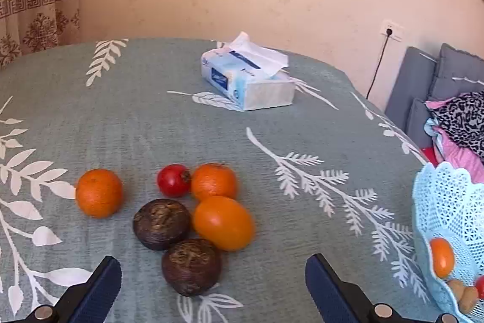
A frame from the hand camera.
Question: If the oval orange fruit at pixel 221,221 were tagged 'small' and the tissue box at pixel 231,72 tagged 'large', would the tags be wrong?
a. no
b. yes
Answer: a

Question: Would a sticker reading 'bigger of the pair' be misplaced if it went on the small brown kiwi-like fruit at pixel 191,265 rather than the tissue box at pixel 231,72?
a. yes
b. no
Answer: a

